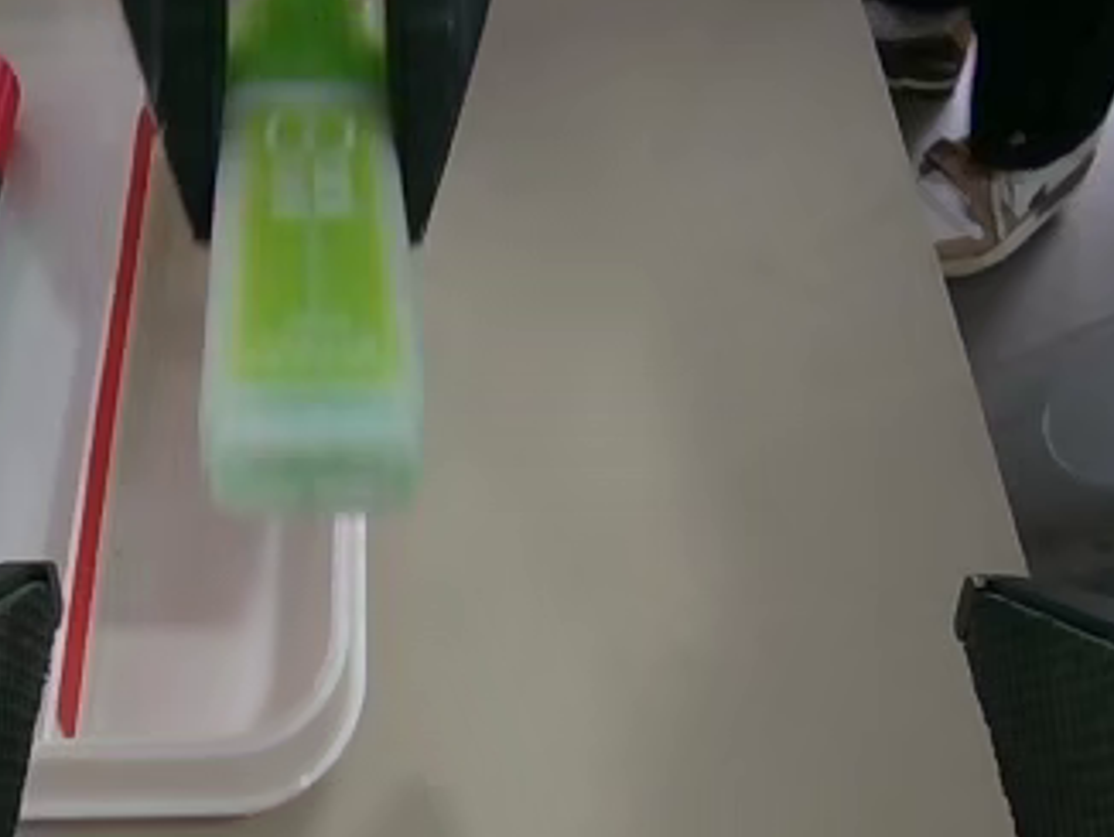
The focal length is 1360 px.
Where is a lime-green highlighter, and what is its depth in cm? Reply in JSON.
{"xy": [312, 394], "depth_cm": 13.8}
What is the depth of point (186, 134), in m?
0.169
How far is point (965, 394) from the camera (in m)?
0.218
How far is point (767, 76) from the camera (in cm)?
27.1
